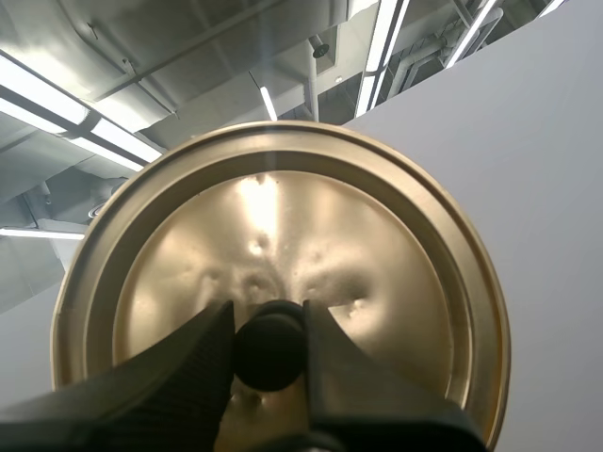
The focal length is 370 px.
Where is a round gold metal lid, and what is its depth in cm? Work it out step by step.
Position in the image: (260, 212)
Endpoints: (85, 240), (502, 299)
Span in pixels = √((502 - 85)² + (299 - 240)²) = 421 px
True span ≈ 16.1 cm
Distance from the camera = focal length · true span / span in pixels = 370 · 16.1 / 421 = 14.1 cm
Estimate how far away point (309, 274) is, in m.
0.145
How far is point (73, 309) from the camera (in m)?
0.140
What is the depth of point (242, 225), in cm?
14.7
